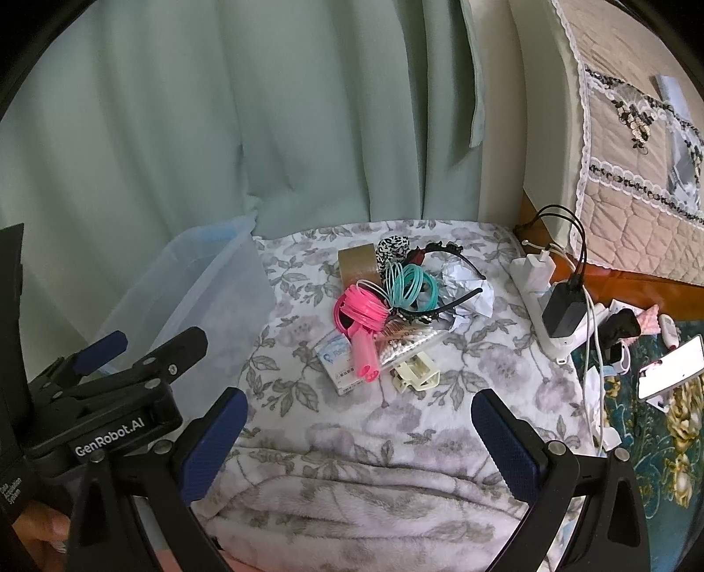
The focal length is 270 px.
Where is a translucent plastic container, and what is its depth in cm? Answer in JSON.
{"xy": [209, 280], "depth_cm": 28.3}
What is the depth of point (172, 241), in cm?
40.7
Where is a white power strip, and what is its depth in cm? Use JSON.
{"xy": [555, 348], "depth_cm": 28.0}
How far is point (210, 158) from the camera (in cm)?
43.8
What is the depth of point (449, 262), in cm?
34.1
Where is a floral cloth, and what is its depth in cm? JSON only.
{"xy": [375, 477], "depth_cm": 22.1}
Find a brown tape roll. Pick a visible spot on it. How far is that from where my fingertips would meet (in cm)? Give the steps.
Where the fingertips would meet: at (358, 382), depth: about 12.9 cm
Brown tape roll: at (357, 263), depth: about 37.9 cm
Ahead = object depth - fingertip depth = 37.9 - 12.9 = 25.0 cm
Right of the fingertips: about 0.1 cm
Down from the fingertips: about -10.0 cm
Total distance = sqrt(ahead^2 + right^2 + down^2) = sqrt(25.0^2 + 0.1^2 + (-10.0)^2) = 26.9 cm
